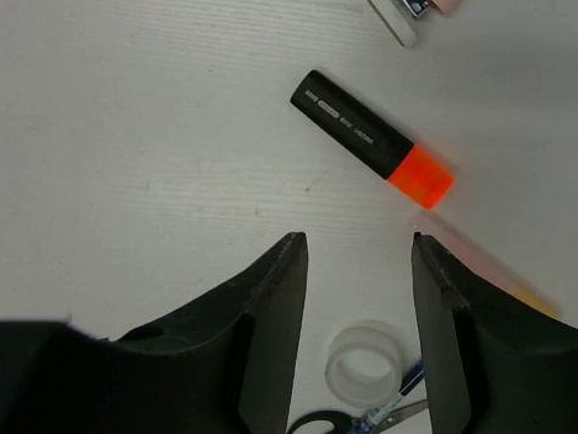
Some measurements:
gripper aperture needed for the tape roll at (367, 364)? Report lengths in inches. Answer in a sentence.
It measures about 2.1 inches.
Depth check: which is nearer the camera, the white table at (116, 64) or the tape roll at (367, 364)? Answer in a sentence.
The white table is nearer.
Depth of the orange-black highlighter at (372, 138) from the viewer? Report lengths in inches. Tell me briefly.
10.9 inches.
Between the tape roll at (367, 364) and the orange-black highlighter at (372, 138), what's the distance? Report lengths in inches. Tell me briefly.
About 6.3 inches apart.
